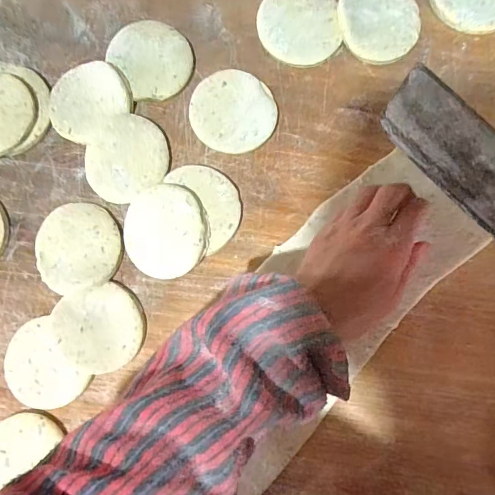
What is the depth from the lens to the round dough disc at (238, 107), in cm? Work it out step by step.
Opposite edges: (188, 111), (278, 111)
Actual size across the view ≈ 8.1 cm
Size in pixels = 278 - 188 = 90 px
Focal length ≈ 430 px
Depth = focal length × actual size / size in pixels = 430 × 8.1 / 90 = 38.7 cm
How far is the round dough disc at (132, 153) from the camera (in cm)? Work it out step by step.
Opposite edges: (127, 113), (127, 204)
Actual size across the view ≈ 8.1 cm
Size in pixels = 204 - 113 = 91 px
Depth = focal length × actual size / size in pixels = 430 × 8.1 / 91 = 38.3 cm
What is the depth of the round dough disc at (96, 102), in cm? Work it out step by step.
Opposite edges: (52, 125), (122, 74)
Actual size across the view ≈ 7.8 cm
Size in pixels = √((122 - 52)² + (125 - 74)²) = 87 px
Depth = focal length × actual size / size in pixels = 430 × 7.8 / 87 = 38.6 cm
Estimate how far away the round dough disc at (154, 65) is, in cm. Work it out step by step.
Opposite edges: (105, 59), (194, 59)
Actual size across the view ≈ 8.2 cm
Size in pixels = 194 - 105 = 89 px
Depth = focal length × actual size / size in pixels = 430 × 8.2 / 89 = 39.6 cm
